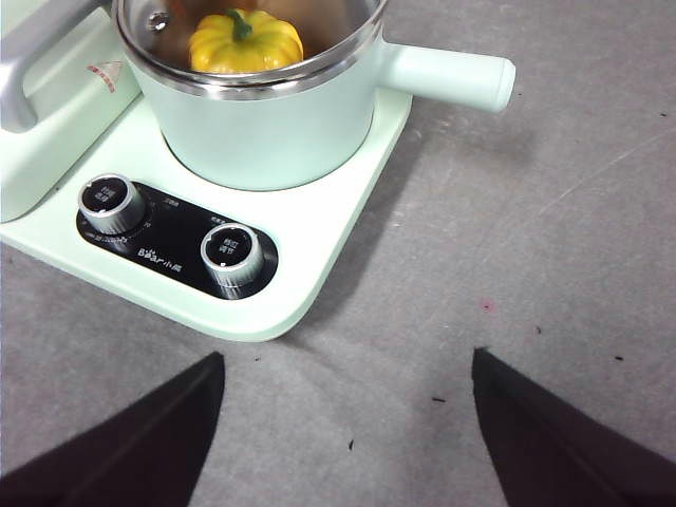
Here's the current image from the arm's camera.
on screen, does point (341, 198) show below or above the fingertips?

Above

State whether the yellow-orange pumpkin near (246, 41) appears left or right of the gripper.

Left

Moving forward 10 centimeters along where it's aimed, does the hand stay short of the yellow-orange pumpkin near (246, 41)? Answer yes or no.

Yes

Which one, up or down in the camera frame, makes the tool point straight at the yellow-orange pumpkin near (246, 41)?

Up

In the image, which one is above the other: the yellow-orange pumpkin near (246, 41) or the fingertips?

The yellow-orange pumpkin near (246, 41)

